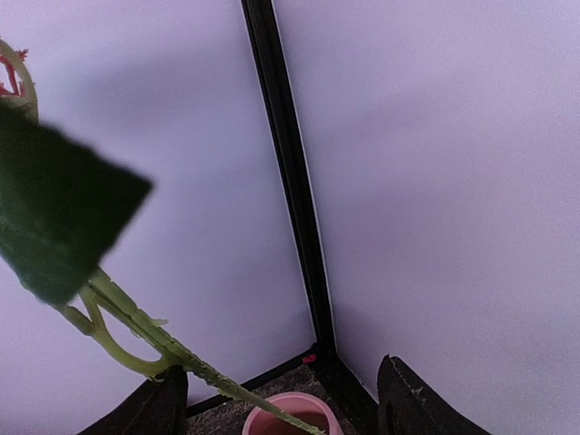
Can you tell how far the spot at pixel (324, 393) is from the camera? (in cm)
52.7cm, roughly.
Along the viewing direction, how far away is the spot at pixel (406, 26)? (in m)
0.187m from the camera.
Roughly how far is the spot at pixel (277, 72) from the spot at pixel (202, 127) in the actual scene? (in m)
It comes to 0.122m.
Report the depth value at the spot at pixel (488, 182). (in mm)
Roughly 182mm.
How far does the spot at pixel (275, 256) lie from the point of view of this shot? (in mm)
The depth is 510mm.
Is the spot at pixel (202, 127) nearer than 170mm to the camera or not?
nope
